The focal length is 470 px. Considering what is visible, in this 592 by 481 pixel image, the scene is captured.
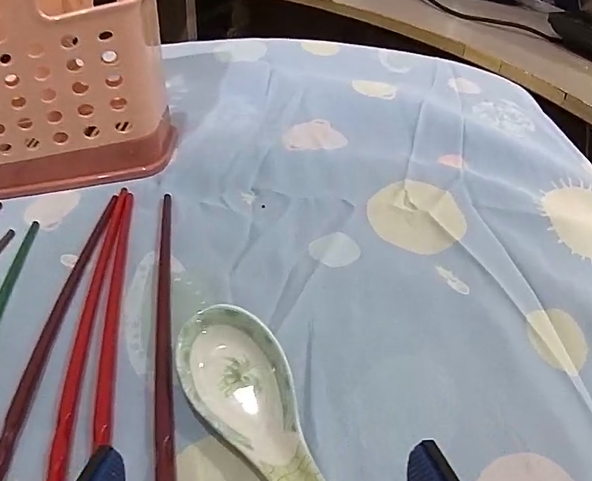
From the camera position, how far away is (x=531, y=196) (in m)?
0.26

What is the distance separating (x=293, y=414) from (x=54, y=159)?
8.26 inches

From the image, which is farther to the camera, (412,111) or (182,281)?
(412,111)

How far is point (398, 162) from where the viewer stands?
274mm

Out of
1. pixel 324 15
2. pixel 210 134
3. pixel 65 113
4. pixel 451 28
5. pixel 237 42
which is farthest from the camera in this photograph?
pixel 324 15

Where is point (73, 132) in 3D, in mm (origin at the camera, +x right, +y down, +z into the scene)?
(-126, -67, 247)

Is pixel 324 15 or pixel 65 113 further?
pixel 324 15

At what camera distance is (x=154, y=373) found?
170 mm

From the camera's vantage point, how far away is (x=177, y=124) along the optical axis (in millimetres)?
314

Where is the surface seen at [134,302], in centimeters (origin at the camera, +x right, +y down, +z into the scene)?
(-7.1, 2.6, 19.7)

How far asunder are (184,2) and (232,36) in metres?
0.15

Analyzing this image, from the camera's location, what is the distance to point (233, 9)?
824 millimetres

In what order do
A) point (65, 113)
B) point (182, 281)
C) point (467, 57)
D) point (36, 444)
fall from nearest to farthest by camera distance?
1. point (36, 444)
2. point (182, 281)
3. point (65, 113)
4. point (467, 57)

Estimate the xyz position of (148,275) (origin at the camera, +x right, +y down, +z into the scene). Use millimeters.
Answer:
(-68, 15, 209)

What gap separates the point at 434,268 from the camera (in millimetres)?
209

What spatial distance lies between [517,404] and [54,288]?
0.687 ft

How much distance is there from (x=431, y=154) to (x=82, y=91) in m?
0.21

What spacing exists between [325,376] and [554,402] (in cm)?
9.4

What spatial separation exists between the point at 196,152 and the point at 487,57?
326 millimetres

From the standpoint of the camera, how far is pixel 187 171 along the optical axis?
271 mm

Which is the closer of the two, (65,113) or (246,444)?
(246,444)

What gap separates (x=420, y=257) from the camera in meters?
0.21

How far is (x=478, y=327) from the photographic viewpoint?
18.4cm
